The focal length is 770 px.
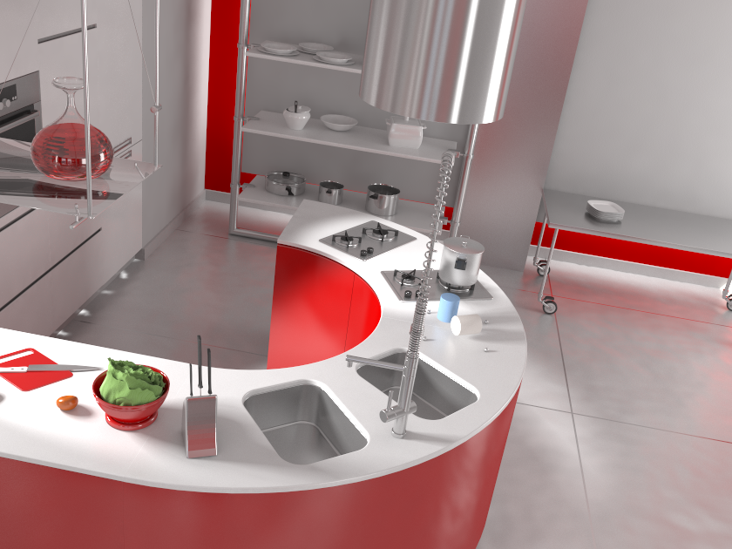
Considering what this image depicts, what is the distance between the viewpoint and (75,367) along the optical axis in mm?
2605

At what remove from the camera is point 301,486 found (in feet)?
7.35

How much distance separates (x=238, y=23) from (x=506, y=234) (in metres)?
2.60

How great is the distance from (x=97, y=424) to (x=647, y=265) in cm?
494

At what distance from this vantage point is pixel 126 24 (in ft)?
14.6

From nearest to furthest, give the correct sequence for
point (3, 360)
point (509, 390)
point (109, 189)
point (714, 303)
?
point (109, 189) < point (3, 360) < point (509, 390) < point (714, 303)

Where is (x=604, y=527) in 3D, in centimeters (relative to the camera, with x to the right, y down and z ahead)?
(109, 115, 352)

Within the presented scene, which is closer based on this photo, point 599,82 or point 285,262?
point 285,262

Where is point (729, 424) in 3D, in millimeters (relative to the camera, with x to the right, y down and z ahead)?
(2081, 860, 4425)

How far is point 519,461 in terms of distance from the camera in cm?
388

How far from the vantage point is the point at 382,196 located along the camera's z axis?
548cm

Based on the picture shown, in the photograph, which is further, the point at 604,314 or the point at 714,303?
the point at 714,303

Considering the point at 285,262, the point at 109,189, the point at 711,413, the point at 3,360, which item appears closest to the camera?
the point at 109,189

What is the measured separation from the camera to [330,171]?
234 inches

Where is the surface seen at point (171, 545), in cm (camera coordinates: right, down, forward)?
(-57, 80, 228)

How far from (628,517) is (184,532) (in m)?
2.25

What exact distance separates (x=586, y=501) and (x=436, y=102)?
2011mm

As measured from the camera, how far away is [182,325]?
4.64 metres

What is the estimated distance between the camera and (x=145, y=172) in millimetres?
2249

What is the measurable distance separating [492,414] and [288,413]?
72 cm

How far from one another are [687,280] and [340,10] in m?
3.44

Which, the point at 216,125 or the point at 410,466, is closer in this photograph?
the point at 410,466

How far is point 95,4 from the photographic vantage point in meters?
4.05
